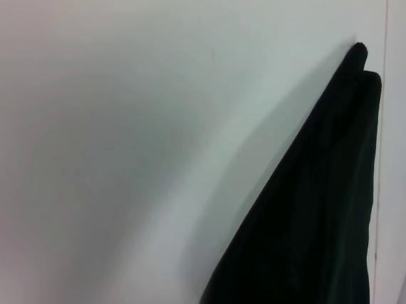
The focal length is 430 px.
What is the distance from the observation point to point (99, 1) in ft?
0.364

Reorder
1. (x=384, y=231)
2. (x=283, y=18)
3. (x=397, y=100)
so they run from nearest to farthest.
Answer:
(x=283, y=18)
(x=397, y=100)
(x=384, y=231)

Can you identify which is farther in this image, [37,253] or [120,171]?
[120,171]

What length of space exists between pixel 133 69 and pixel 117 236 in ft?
0.166

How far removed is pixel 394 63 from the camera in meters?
0.452

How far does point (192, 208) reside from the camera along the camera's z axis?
168 mm

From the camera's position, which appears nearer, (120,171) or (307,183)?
(120,171)

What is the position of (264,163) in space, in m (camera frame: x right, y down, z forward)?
(0.031, 0.006, 0.221)

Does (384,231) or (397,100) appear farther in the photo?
(384,231)

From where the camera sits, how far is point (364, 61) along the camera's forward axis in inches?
12.46

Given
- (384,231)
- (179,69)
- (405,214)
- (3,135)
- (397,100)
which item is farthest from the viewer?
(405,214)

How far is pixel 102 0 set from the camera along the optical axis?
0.366 feet

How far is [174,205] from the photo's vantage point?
15.8 centimetres

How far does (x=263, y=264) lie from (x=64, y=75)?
130mm

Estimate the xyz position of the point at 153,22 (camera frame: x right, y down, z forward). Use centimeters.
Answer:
(-1.5, -3.9, 13.0)

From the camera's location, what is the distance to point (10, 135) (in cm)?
9.6

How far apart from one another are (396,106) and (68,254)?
48.0cm

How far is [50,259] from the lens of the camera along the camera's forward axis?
0.369ft

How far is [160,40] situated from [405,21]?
1.326 ft

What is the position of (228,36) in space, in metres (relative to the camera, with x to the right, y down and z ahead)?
(0.010, -0.044, 0.168)

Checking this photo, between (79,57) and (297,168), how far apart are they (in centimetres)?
15.4

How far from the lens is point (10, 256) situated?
102 mm
